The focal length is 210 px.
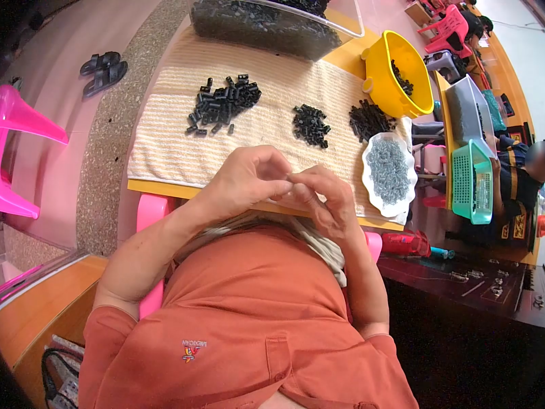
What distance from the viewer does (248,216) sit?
15.11 inches

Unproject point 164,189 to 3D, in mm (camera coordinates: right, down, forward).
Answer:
(-169, -23, 296)

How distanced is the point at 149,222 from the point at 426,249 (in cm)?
123.6

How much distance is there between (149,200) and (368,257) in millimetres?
364

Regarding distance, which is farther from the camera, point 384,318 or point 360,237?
point 384,318

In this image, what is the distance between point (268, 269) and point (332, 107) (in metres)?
0.326

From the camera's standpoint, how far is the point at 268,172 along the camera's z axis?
297 mm

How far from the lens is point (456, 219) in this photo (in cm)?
134.4

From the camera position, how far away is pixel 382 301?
0.330 meters

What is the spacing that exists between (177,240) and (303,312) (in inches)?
7.47

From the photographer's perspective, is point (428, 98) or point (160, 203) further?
point (428, 98)

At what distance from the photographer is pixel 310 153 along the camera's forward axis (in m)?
0.365

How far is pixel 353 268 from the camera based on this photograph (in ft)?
1.043

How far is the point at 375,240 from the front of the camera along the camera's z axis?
429mm

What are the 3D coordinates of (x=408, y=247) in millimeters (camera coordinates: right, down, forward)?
(694, 218, 892)

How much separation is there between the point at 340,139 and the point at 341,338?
35.1cm

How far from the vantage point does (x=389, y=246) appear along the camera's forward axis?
3.261 feet

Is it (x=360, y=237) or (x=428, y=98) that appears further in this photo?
(x=428, y=98)

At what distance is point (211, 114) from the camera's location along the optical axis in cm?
30.4

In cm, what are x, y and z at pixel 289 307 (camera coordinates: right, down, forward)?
(2.0, 13.2, 24.6)

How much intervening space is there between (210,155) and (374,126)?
337 millimetres
